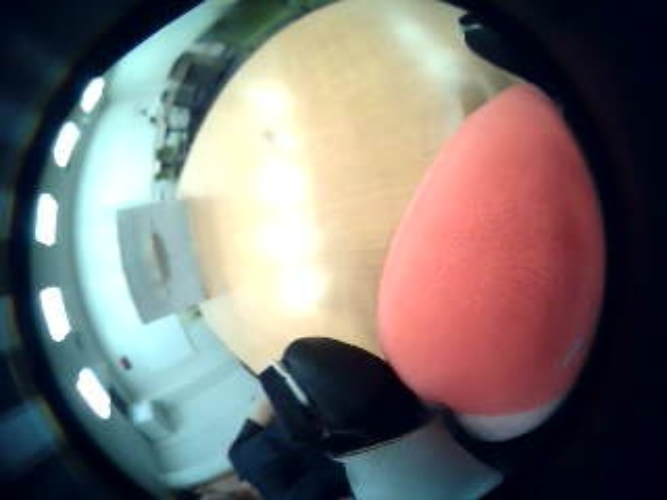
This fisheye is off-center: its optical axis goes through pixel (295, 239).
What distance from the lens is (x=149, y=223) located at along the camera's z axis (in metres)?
0.229

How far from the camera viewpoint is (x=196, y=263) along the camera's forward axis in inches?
11.67
